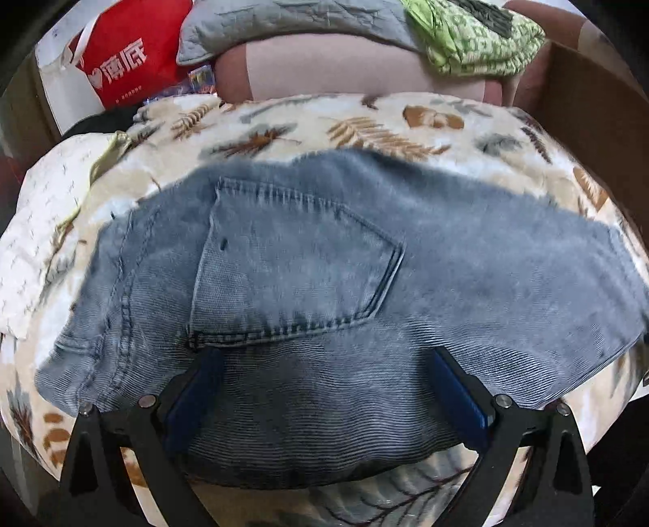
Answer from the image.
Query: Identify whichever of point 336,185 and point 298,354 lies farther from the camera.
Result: Point 336,185.
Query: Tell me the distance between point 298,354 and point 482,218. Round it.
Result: 19 cm.
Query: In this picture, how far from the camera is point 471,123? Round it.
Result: 34 cm.
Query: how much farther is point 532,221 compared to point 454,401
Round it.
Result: 11 cm.
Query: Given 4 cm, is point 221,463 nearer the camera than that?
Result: Nope.
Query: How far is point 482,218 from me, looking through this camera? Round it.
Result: 18 cm.
